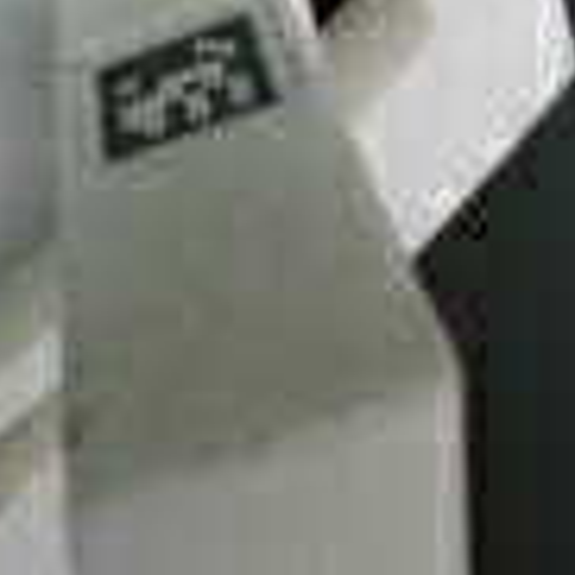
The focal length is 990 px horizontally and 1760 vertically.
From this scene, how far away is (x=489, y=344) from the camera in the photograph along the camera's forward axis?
23.2cm

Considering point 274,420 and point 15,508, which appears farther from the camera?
point 15,508

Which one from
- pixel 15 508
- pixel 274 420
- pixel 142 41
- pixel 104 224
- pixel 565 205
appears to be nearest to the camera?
pixel 274 420

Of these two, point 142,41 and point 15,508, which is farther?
point 15,508

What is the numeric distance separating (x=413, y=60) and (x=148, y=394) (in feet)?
0.357

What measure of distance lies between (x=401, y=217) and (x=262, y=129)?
0.273 feet

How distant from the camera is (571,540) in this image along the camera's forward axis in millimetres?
250

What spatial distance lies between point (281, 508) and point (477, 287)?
6.18 inches

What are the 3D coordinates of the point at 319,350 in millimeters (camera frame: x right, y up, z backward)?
(3, -3, -82)

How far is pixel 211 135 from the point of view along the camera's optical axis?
0.109m

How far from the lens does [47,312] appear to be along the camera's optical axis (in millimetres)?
184

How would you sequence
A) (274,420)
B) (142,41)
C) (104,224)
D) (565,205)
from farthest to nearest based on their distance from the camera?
1. (565,205)
2. (142,41)
3. (104,224)
4. (274,420)

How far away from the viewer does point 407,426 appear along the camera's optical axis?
7.7cm

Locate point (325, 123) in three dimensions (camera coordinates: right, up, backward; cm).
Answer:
(0.4, 1.0, -10.6)

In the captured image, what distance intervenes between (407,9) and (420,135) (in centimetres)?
1.4

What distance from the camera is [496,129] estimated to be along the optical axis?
0.188 metres

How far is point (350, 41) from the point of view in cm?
19.6

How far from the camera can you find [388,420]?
7.7cm

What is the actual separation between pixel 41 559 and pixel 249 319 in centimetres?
11.6

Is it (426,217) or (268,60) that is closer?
(268,60)

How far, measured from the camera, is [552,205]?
0.227 meters

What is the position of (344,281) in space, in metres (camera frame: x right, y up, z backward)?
(0.005, 0.000, -0.087)
